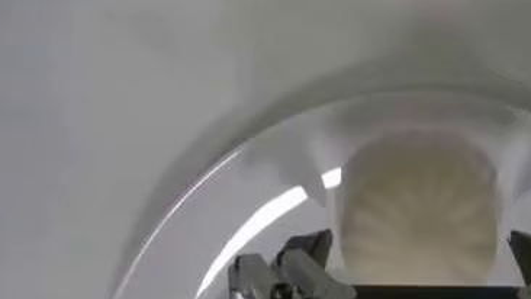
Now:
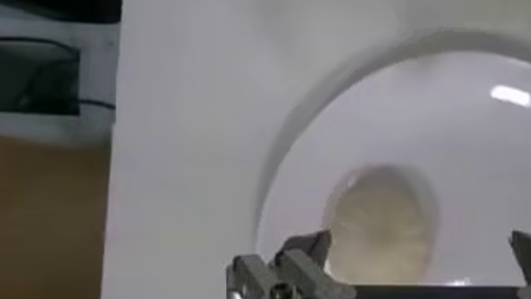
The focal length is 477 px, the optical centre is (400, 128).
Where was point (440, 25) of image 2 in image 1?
[369, 48]
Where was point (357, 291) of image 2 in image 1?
on the gripper
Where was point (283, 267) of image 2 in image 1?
on the gripper
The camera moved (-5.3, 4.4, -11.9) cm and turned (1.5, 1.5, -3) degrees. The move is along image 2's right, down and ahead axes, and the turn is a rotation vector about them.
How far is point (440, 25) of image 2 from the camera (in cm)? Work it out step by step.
Same point in image 1: (369, 48)
Lens distortion: small
With the camera's turn undone = (369, 48) rotated by (-1.5, -1.5, 3) degrees = (360, 59)
Disparity in x = 360 - 440 = -80 px
Pixels from centre = 360 - 400 = -40 px
Depth = (focal length × move right - pixels from centre × move ahead) / disparity = (477 × (-5.3) - (-40) × (-11.9)) / (-80) = (-2528.1 - 476) / (-80) = -3004.1 / (-80) = 37.6 cm
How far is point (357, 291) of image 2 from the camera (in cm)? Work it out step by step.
Same point in image 1: it moves with the camera, so can't triangulate
Estimated depth ≈ 16.2 cm
